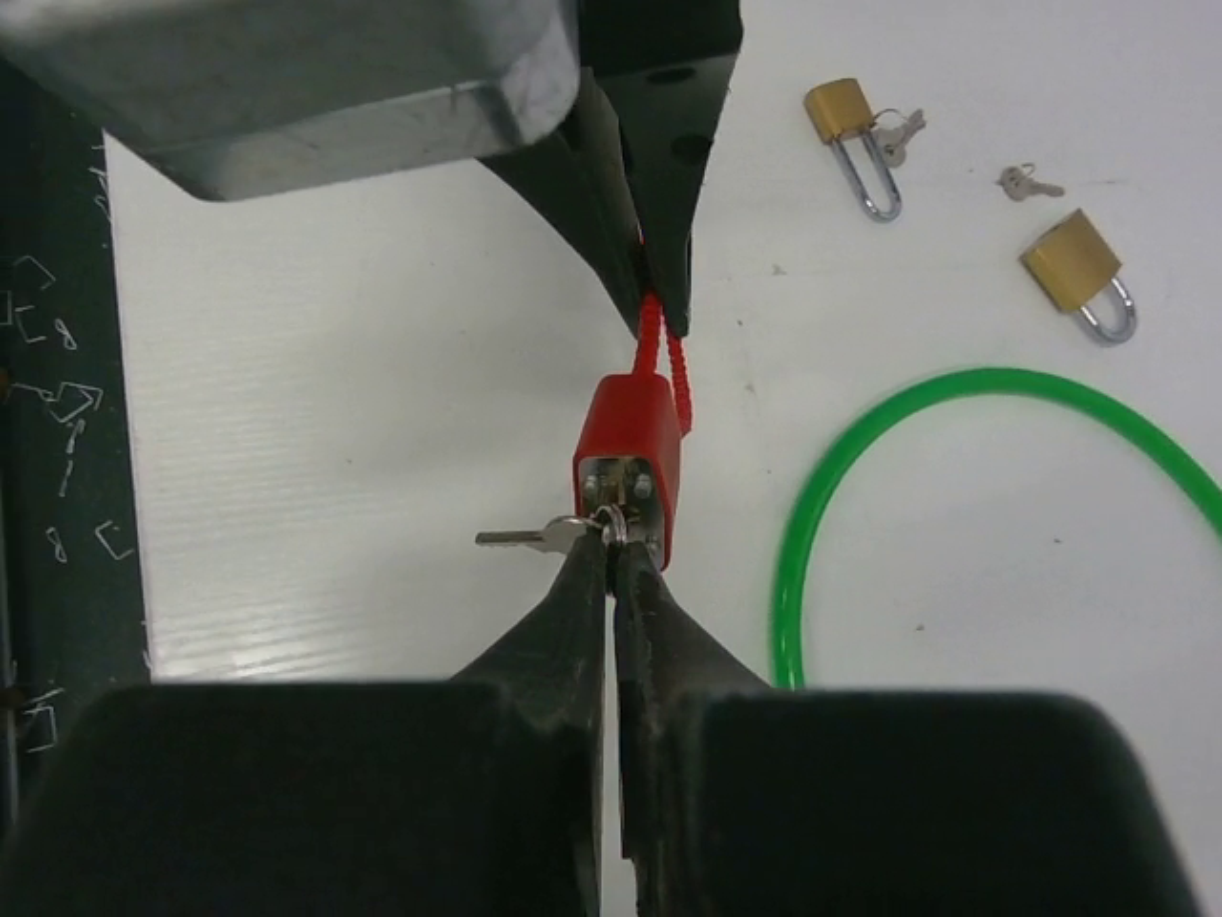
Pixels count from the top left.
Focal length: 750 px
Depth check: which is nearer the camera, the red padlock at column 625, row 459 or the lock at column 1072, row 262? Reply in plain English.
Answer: Looking at the red padlock at column 625, row 459 and the lock at column 1072, row 262, the camera sits closer to the red padlock.
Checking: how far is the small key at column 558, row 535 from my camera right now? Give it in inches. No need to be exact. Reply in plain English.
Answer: From the viewpoint of this photo, the small key at column 558, row 535 is 6 in away.
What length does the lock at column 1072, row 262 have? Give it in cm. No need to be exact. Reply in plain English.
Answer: Tip to tip, the lock at column 1072, row 262 measures about 7 cm.
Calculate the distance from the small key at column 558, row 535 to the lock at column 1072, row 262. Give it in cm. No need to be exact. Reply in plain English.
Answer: A string stretched from the small key at column 558, row 535 to the lock at column 1072, row 262 would measure 36 cm.
